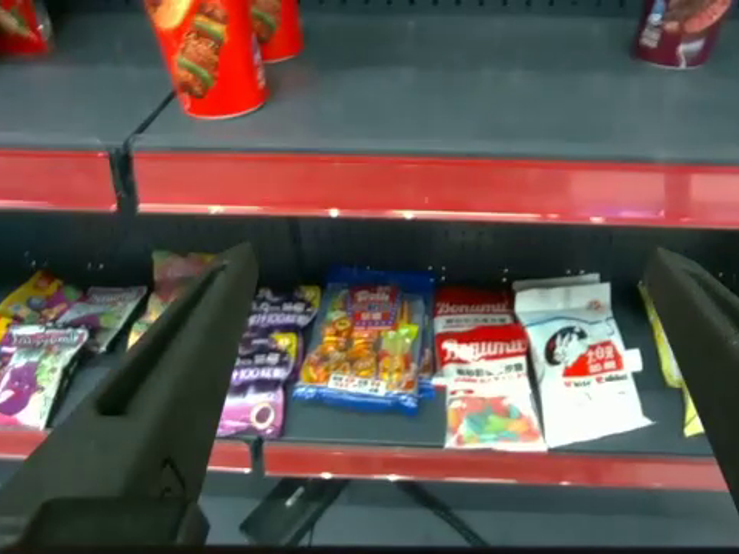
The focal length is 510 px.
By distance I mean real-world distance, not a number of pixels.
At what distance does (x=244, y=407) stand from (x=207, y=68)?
1.446ft

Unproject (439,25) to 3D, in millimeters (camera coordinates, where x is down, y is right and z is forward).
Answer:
(-262, 74, 521)

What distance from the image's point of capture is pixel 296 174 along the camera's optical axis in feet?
1.113

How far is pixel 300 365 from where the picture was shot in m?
0.717

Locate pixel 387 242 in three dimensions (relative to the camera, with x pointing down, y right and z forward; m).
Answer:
(-0.052, 0.030, 0.773)

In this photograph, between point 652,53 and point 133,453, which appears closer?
point 133,453

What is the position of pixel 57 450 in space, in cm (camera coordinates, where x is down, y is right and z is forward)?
(2.4, -4.4, 7.4)

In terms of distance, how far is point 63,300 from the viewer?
0.845 meters

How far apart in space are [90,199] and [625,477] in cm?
64.6

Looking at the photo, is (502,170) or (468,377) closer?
(502,170)

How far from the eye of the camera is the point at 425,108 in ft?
1.233

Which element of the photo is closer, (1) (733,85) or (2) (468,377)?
(1) (733,85)

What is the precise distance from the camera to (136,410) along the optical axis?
8.2 cm

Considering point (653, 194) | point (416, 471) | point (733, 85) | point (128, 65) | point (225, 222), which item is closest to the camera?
point (653, 194)

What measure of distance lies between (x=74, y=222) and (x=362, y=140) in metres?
0.681

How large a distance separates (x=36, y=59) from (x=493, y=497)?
0.955 meters

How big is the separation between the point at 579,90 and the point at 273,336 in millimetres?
527

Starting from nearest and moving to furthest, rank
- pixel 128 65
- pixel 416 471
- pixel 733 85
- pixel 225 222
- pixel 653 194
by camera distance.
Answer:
pixel 653 194 → pixel 733 85 → pixel 128 65 → pixel 416 471 → pixel 225 222

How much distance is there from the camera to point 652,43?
41.7 cm

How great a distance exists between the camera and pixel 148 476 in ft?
0.246

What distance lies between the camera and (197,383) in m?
0.094

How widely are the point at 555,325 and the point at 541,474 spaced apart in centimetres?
19.8

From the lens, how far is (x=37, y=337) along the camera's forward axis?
31.11 inches
